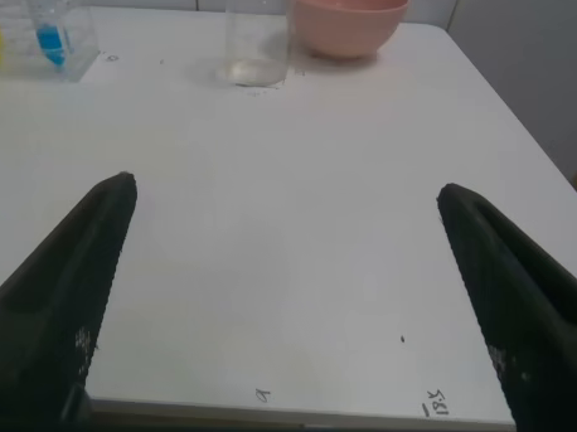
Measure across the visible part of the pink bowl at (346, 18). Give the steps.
True size ≈ 12.4 cm
Endpoints: (294, 18), (401, 18)
Size in pixels = 401 − 294 = 107 px
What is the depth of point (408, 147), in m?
0.390
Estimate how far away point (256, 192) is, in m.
0.335
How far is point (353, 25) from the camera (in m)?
0.459
